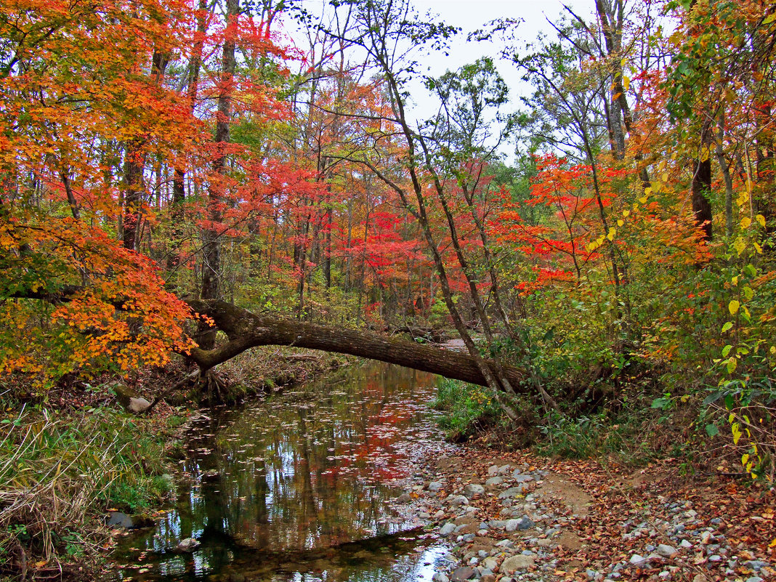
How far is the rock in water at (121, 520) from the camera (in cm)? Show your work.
Opposite edges: (107, 521), (134, 524)
Real size ≈ 28.6 cm
Size in pixels = √((134 − 107)² + (524 − 521)²) = 27 px
Focal length ≈ 490 px
Distance from the camera = focal length × real size ÷ size in pixels = 490 × 28.6 ÷ 27 = 519.0 cm
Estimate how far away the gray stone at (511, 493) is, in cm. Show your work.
Opposite edges: (497, 496), (522, 490)
Real size ≈ 28.7 cm
Size in pixels = √((522 − 497)² + (496 − 490)²) = 26 px
Distance from the camera = focal length × real size ÷ size in pixels = 490 × 28.7 ÷ 26 = 540.9 cm
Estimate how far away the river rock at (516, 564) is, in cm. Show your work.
Opposite edges: (499, 570), (533, 558)
Real size ≈ 30.1 cm
Size in pixels = √((533 − 499)² + (570 − 558)²) = 36 px
Distance from the camera = focal length × real size ÷ size in pixels = 490 × 30.1 ÷ 36 = 409.7 cm
